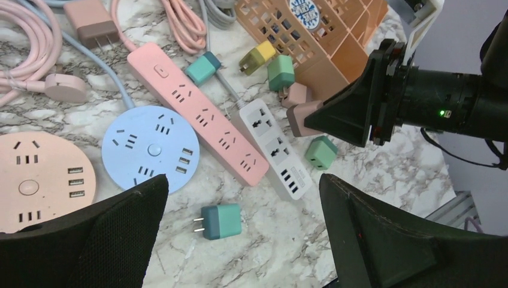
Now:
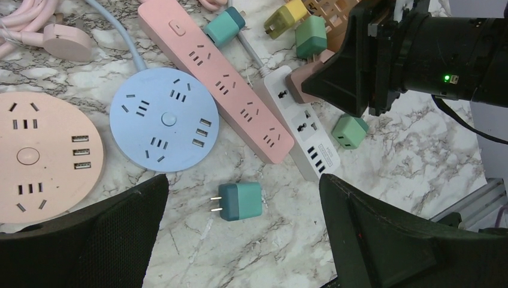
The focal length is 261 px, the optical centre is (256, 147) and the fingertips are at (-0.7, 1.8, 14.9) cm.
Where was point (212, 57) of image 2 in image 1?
[192, 94]
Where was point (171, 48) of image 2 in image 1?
[156, 88]
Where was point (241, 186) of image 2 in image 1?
[222, 207]
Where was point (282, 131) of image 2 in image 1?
[257, 156]
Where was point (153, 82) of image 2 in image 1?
[140, 118]
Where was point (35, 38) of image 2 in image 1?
[38, 86]
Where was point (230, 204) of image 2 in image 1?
[212, 224]
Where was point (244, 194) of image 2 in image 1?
[224, 214]
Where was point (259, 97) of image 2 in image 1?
[235, 127]
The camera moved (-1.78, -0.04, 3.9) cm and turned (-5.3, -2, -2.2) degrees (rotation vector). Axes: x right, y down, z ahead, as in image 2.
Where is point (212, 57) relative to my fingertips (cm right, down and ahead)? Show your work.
Same point in image 1: (192, 94)
Lens distortion: small
Without the rotation = (192, 94) rotated by (5.3, 2, 2.2) degrees = (203, 67)
Shift in y = 67 - 57 = 10 px
Pixels from centre = 67 - 147 = -80 px
Depth = (focal length * move down - pixels from centre * move ahead) / shift = (261 * (-0.04) - (-80) * 3.9) / 10 = (-10.44 - (-312)) / 10 = 301.56 / 10 = 30.2 cm
Right of the camera = (x - centre x) * depth / focal length = (212 - 256) * 30.2 / 261 = -5.1 cm
Down from the camera = (y - centre y) * depth / focal length = (57 - 147) * 30.2 / 261 = -10.4 cm
Offset = (right, down, depth) - fingertips = (-5.1, -10.4, 30.2) - (-0.7, 1.8, 14.9) = (-4.4, -12.2, 15.3) cm
Would the fingertips close on that exact spot? no
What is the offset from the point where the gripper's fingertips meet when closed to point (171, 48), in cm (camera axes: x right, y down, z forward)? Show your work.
Same point in image 1: (156, 88)
Lens distortion: small, but the shift is too small to rely on once the turn is undone
Depth by eye ≈ 27.3 cm
Right of the camera = (x - centre x) * depth / focal length = (171 - 256) * 27.3 / 261 = -8.9 cm
Down from the camera = (y - centre y) * depth / focal length = (48 - 147) * 27.3 / 261 = -10.4 cm
Offset = (right, down, depth) - fingertips = (-8.9, -10.4, 27.3) - (-0.7, 1.8, 14.9) = (-8.2, -12.2, 12.4) cm
Would the fingertips close on that exact spot? no
